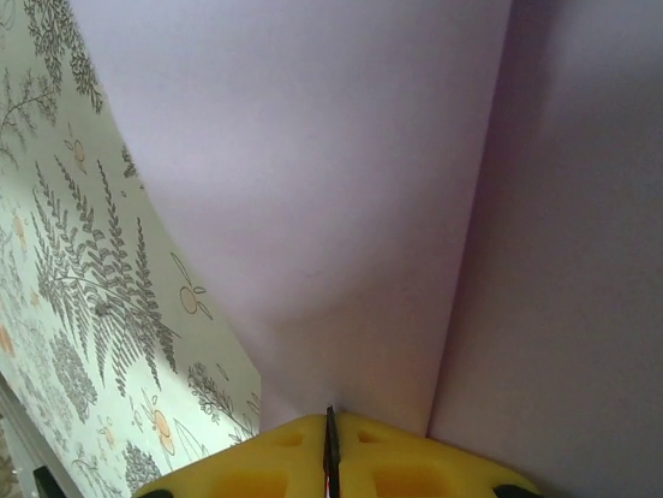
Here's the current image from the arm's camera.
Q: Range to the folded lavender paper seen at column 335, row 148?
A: ~7.2 cm
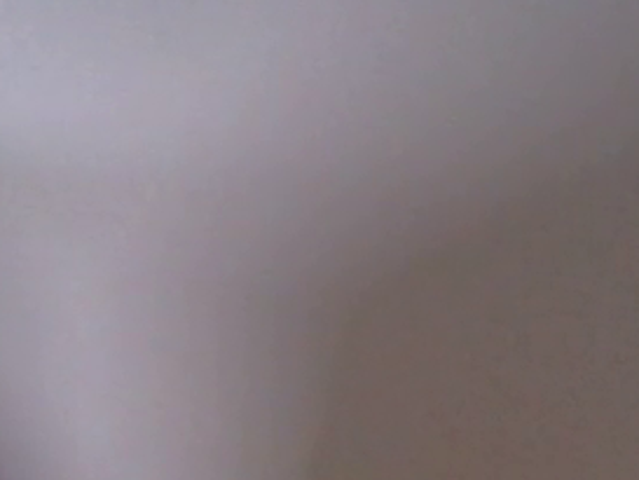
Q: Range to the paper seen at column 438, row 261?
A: ~7.8 cm
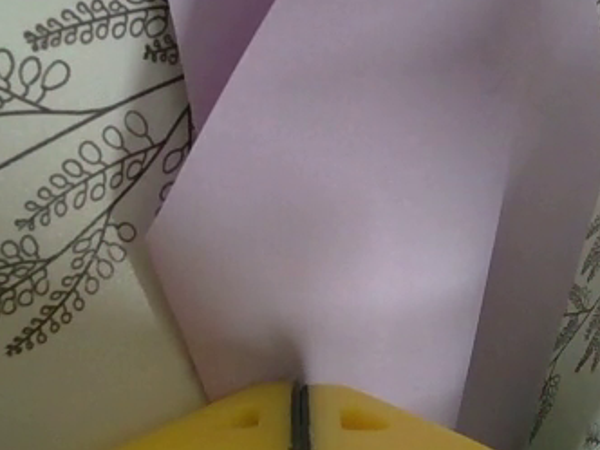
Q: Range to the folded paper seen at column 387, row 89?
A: ~8.8 cm
